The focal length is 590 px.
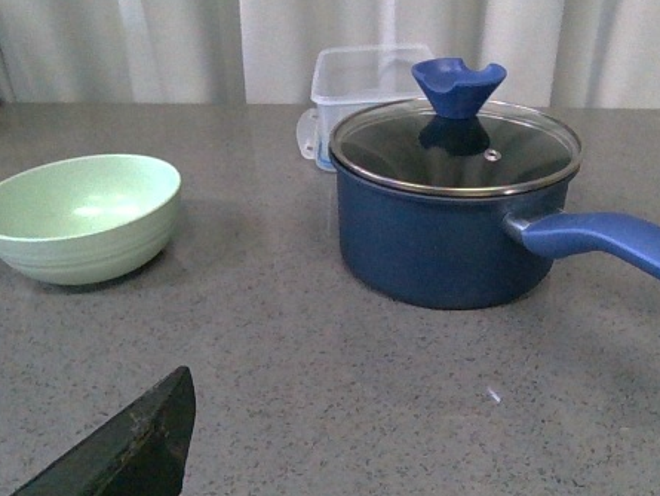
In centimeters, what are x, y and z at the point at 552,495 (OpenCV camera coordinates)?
(10.3, 11.4, 26.4)

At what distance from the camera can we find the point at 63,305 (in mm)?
414

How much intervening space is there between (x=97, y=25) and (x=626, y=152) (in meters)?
0.661

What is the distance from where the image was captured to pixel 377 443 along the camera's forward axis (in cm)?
29.6

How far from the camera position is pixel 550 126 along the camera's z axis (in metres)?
0.409

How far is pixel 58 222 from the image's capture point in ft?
1.557

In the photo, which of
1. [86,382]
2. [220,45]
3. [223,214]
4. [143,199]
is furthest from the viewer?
[220,45]

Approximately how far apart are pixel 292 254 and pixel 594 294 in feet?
0.725

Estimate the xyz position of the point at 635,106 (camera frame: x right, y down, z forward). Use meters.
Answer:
(0.402, -0.187, 0.744)

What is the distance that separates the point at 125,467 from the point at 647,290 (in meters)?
0.403

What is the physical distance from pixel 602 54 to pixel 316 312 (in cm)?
57.3

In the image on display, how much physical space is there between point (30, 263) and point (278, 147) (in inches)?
12.51

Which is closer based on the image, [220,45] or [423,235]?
[423,235]

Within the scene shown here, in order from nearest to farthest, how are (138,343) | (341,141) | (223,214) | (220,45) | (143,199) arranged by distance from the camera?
1. (138,343)
2. (341,141)
3. (143,199)
4. (223,214)
5. (220,45)

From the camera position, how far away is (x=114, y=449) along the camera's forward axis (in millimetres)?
79

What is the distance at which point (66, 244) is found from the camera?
0.379 m

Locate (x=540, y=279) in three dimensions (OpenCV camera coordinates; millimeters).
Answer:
(146, 22, 398)

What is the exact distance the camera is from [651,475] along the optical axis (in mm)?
269

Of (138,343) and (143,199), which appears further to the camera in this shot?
(143,199)

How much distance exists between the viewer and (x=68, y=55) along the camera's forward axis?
79.1cm

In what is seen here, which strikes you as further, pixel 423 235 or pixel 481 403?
pixel 423 235

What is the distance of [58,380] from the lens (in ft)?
1.146

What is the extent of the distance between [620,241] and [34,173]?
415 mm
